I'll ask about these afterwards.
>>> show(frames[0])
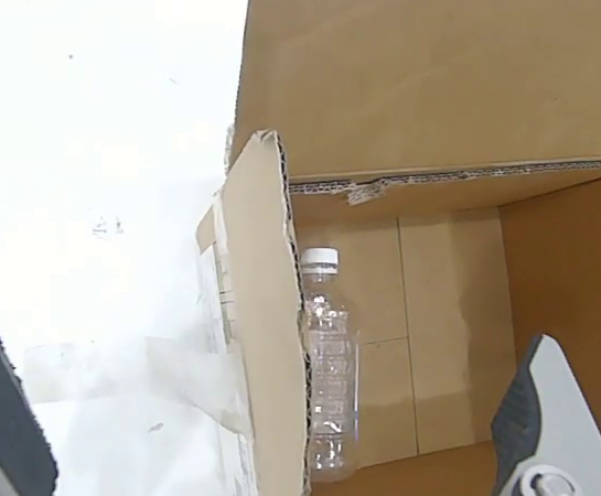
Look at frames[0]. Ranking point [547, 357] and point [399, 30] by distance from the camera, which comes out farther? point [399, 30]
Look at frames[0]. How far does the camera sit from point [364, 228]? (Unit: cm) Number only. 48.4
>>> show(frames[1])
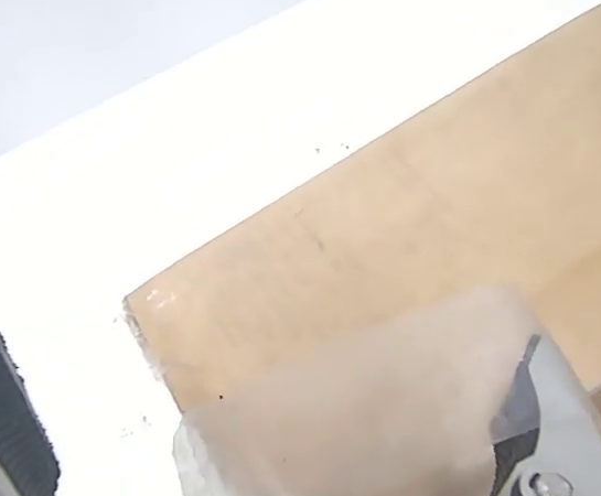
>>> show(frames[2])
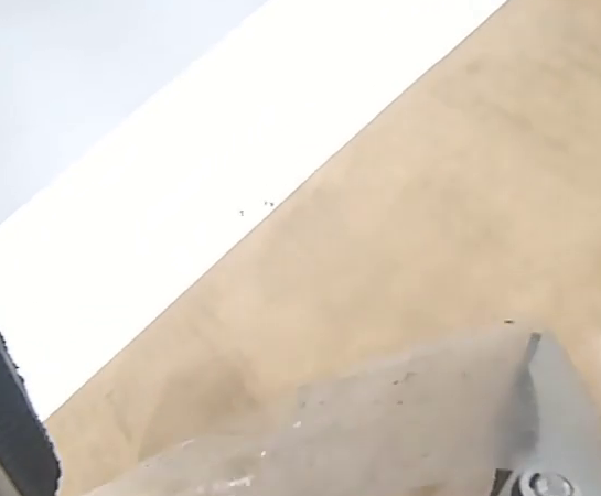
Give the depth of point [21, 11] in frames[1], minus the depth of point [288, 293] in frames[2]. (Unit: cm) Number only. 132.2
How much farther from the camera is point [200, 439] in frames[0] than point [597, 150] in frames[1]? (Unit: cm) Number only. 22.2
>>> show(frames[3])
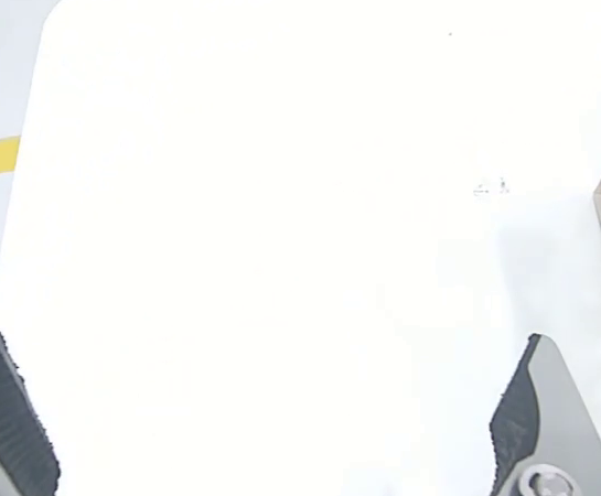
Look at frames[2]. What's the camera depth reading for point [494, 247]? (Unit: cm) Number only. 15.7
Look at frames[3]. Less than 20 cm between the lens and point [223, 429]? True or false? false
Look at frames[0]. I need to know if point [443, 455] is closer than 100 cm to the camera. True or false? true
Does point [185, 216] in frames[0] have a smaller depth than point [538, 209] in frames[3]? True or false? false
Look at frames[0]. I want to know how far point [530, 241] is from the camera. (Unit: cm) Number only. 49.1
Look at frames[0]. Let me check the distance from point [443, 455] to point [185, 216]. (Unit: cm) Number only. 31.4
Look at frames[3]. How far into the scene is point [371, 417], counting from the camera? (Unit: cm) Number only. 34.1
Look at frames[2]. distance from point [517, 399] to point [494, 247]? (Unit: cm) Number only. 6.3
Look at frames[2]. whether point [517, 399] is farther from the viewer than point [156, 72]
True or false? false
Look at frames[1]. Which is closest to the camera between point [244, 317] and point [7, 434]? point [7, 434]
